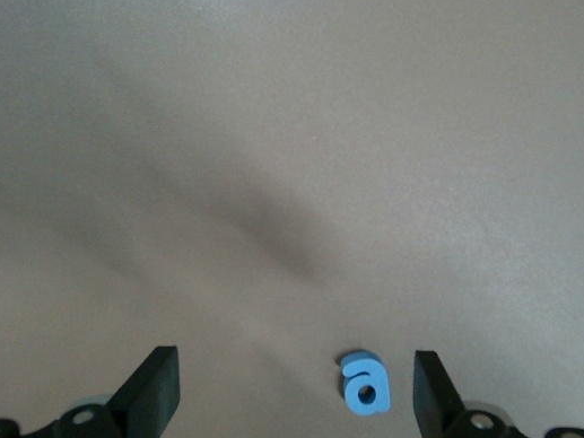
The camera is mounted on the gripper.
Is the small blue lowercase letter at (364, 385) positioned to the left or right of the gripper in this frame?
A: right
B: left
A

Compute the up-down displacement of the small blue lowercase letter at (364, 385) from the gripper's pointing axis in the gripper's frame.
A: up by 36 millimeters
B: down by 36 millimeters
B

